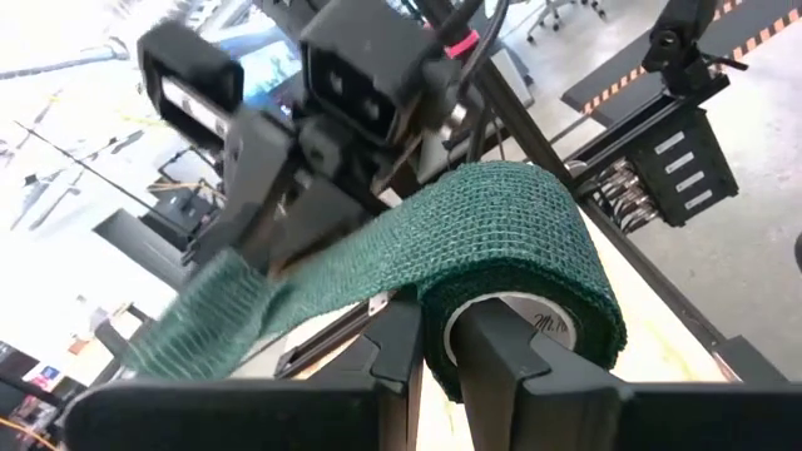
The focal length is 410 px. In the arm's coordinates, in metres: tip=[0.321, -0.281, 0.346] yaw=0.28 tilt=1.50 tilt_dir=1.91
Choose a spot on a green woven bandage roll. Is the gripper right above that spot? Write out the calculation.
Green woven bandage roll: pixel (485, 236)
Where the gripper would land: (441, 299)
Gap right in the picture ≈ 0.021 m
Gap up in the picture ≈ -0.009 m, after correcting for the viewing angle (in raw pixels, the point is above the landing spot)
Picture right, in the arm's axes = (cos(yaw), sin(yaw)) = (cos(0.28), sin(0.28)) = (0.961, 0.276)
Picture up, in the arm's axes = (-sin(yaw), cos(yaw)) = (-0.276, 0.961)
Move = gap right × picture right + gap up × picture up = 0.021 × (0.961, 0.276) + (-0.009) × (-0.276, 0.961) = (0.023, -0.003) m
Goal = tip + move = (0.321, -0.281) + (0.023, -0.003) = (0.344, -0.284) m
Length of the move = √(0.023² + (-0.003)²) = 0.023 m
Lined up (within 0.02 m)? 0.023 ≥ 0.02, so no
